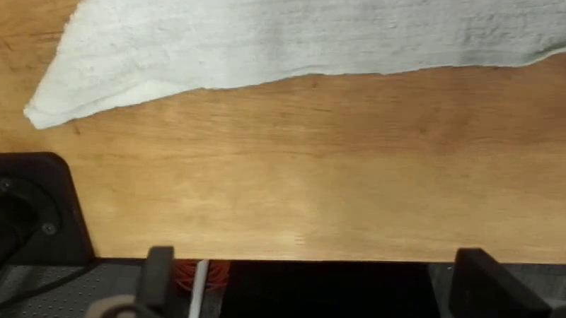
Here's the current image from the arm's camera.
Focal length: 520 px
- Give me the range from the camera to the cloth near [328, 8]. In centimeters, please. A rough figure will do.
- Estimated at 24 cm.
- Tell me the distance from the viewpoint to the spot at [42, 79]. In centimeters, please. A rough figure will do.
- Estimated at 26 cm.
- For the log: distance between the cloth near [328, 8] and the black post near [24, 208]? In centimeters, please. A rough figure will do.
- It comes to 20 cm.
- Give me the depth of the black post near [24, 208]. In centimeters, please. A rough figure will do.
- 29 cm, roughly.
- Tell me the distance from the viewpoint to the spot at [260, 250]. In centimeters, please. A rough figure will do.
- Its depth is about 31 cm.
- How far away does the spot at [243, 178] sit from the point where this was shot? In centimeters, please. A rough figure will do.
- 29 cm from the camera.
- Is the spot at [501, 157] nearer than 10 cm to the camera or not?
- no
